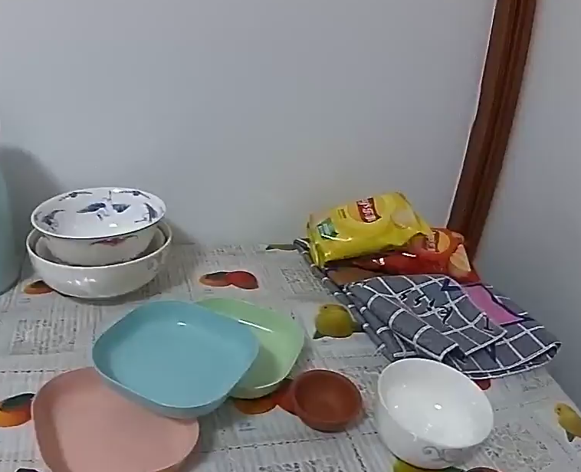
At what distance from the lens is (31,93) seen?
0.581 m

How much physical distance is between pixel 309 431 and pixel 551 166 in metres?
0.624

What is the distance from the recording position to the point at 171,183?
0.712 m

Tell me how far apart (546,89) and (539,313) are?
1.320 feet

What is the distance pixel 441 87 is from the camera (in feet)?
2.658

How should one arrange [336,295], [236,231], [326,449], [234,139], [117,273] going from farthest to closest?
[236,231] > [234,139] > [336,295] > [117,273] > [326,449]

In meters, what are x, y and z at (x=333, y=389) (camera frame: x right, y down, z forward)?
(0.045, 0.153, 0.455)

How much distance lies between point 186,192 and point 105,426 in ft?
1.396

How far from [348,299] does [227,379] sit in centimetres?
27.3

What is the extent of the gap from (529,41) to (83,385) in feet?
2.949

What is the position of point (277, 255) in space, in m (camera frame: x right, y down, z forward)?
(-0.021, 0.031, 0.758)

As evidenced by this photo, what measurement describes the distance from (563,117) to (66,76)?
0.779 metres

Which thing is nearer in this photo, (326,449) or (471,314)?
(326,449)

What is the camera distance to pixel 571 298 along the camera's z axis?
68.3 centimetres

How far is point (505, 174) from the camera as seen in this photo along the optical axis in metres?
0.841

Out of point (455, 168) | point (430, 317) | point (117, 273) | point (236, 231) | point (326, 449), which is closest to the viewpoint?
point (326, 449)

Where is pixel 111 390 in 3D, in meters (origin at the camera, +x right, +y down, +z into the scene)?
(-0.172, 0.144, 0.411)

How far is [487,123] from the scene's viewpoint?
2.720 feet

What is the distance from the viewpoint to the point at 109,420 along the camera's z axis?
38.2 centimetres

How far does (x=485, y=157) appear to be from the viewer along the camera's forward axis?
2.802 ft

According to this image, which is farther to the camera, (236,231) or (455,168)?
(455,168)

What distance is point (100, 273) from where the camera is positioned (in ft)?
1.683
